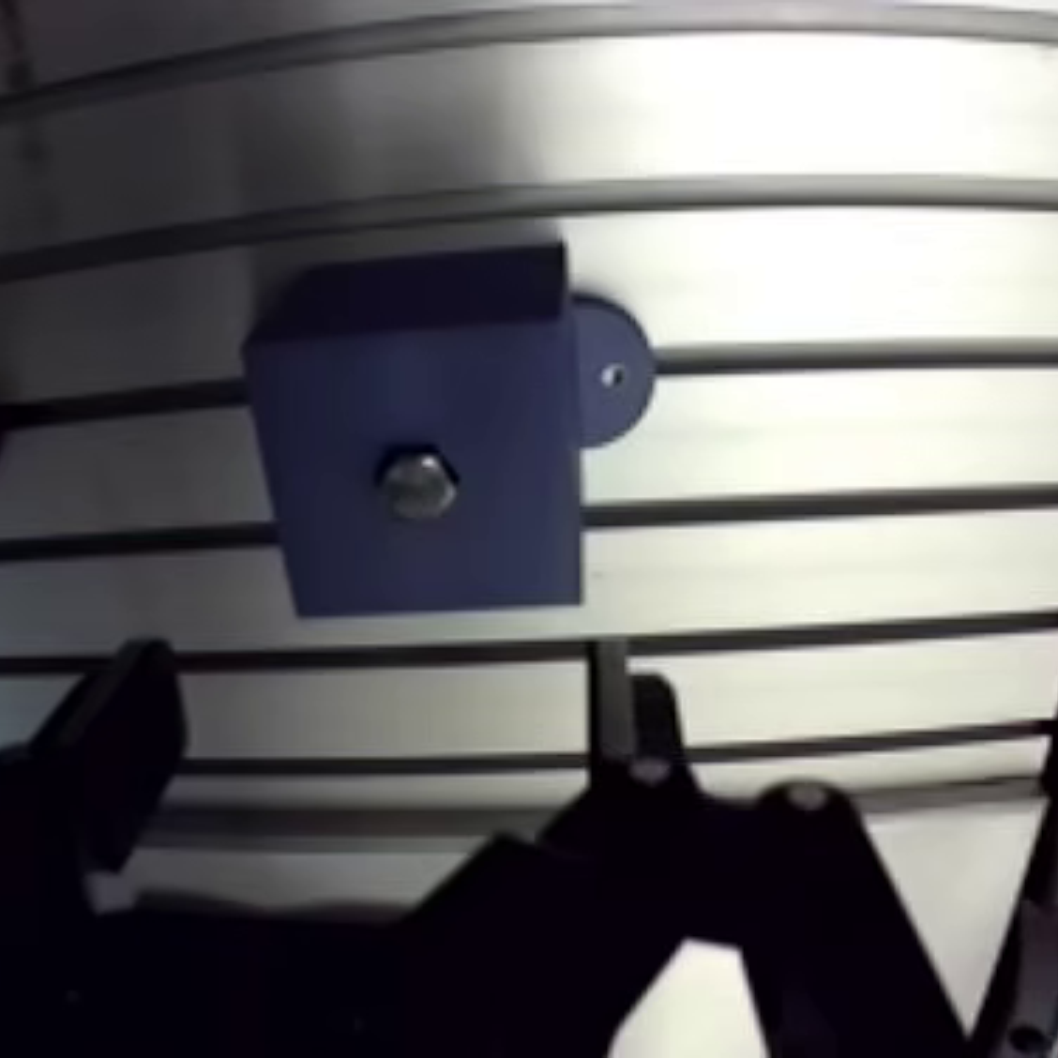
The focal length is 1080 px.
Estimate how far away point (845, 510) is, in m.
0.339
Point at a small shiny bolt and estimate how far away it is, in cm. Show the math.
Position in the image: (417, 476)
Opposite edges: (381, 485), (457, 485)
Apparent size = 457 - 381 = 76 px
Actual size ≈ 1.8 cm
Distance = focal length · actual size / apparent size = 1080 · 1.8 / 76 = 25.6 cm
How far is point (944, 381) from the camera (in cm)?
31.2
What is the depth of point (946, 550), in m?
0.342
